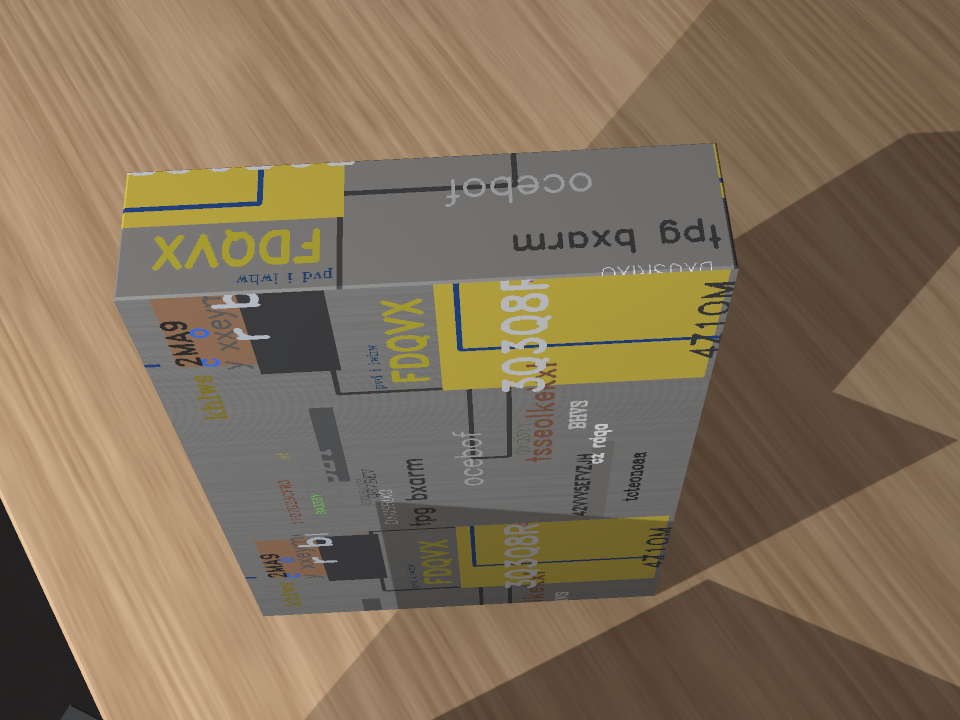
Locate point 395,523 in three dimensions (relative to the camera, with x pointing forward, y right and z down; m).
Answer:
(0.577, -0.037, 0.071)

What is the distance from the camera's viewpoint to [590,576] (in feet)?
2.110

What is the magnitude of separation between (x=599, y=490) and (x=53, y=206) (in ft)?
1.377

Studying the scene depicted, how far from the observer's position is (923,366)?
0.735m

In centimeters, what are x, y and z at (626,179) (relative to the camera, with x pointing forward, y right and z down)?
(43.7, 4.8, -5.9)

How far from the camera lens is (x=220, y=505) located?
1.814 ft

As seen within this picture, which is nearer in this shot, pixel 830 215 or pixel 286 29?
pixel 830 215

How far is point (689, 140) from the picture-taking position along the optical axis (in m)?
0.819

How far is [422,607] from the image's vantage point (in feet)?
2.195

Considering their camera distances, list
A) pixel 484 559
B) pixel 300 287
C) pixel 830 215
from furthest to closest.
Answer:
pixel 830 215, pixel 484 559, pixel 300 287

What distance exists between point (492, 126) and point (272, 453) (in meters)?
0.372

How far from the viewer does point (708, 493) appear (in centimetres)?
69.9

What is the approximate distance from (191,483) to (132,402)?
6.2cm

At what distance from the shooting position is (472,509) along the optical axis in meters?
0.568

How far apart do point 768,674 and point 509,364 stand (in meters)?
0.273

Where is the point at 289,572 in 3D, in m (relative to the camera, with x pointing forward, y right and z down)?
(0.620, -0.089, 0.099)

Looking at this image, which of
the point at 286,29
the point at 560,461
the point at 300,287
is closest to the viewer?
the point at 300,287

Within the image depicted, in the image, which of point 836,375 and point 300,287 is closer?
point 300,287

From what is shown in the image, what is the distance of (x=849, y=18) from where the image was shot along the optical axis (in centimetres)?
86.7

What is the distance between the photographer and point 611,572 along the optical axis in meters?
0.640

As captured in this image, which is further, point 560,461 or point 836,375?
point 836,375

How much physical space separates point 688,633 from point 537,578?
0.084 meters
